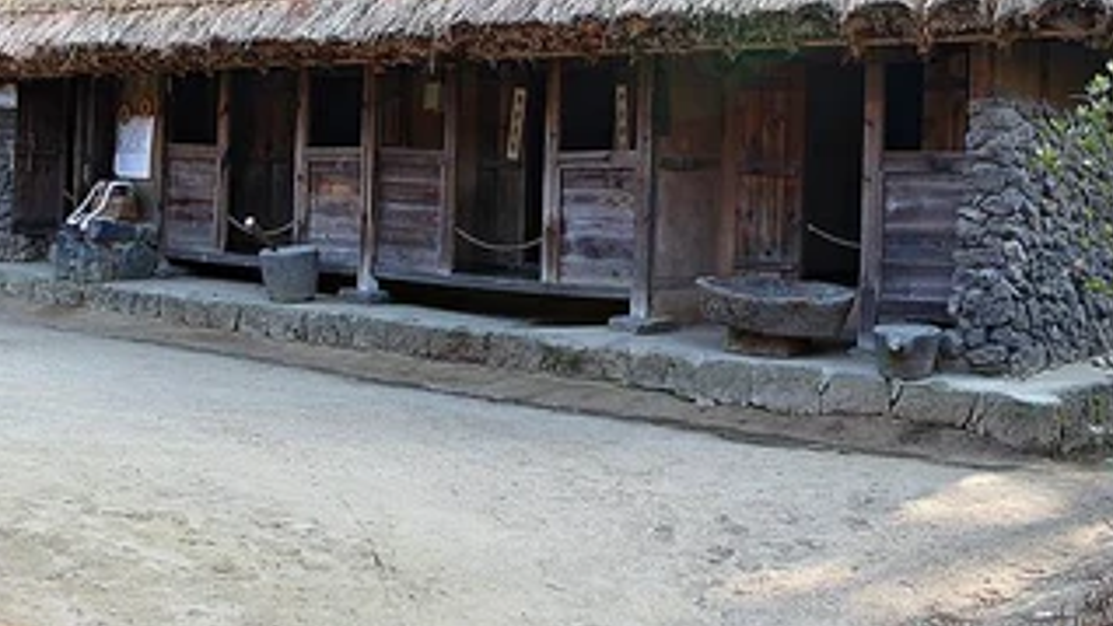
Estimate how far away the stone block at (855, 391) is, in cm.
791.0
